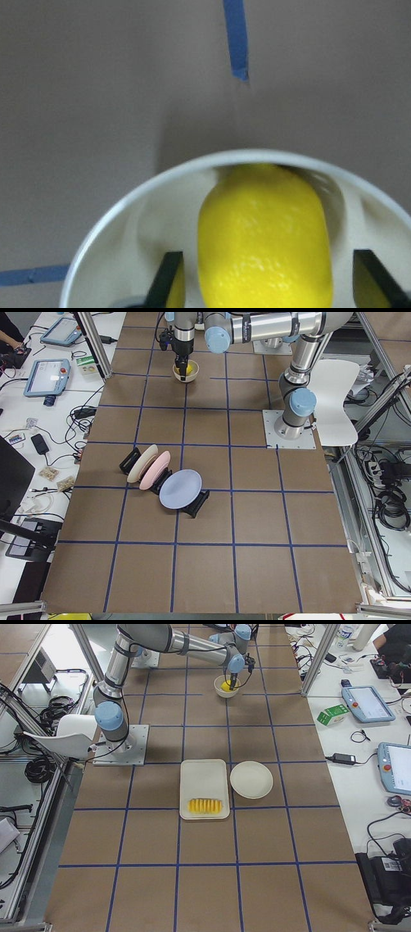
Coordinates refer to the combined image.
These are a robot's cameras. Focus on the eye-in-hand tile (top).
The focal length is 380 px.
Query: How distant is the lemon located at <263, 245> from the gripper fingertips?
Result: 0.015 meters.
